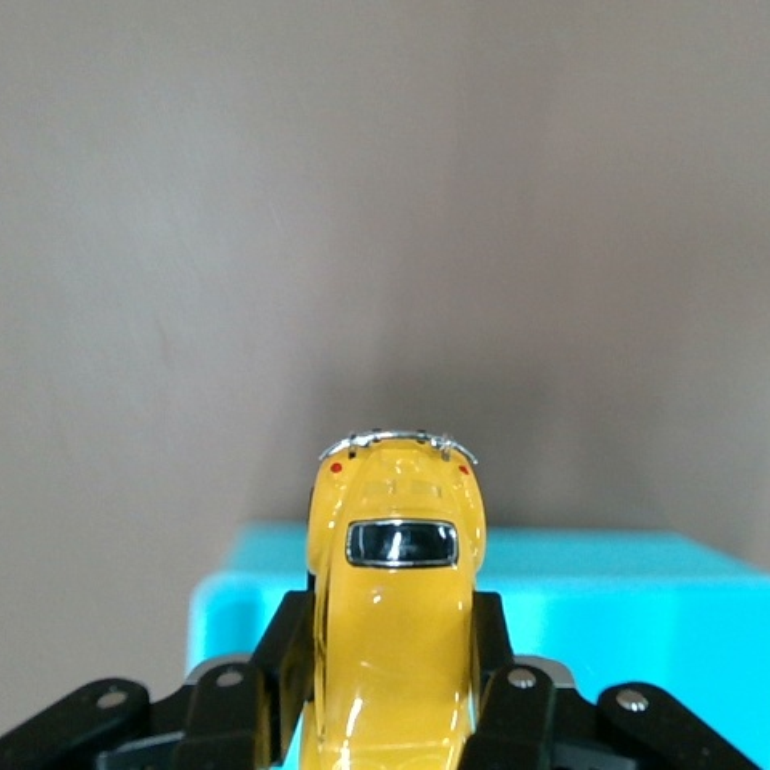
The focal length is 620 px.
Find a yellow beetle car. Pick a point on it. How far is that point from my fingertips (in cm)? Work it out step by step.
Where the fingertips would meet: at (391, 627), depth ~ 16.4 cm
Yellow beetle car: at (398, 517), depth ~ 14.3 cm
Forward = object depth - fingertip depth = 14.3 - 16.4 = -2.1 cm
Right of the fingertips ~ 0.3 cm
Down from the fingertips ~ -3.3 cm
Straight-line distance = sqrt(forward**2 + right**2 + down**2) = sqrt((-2.1)**2 + 0.3**2 + (-3.3)**2) = 3.9 cm
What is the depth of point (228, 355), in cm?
35.2
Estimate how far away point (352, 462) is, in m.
0.160
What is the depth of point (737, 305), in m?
0.420
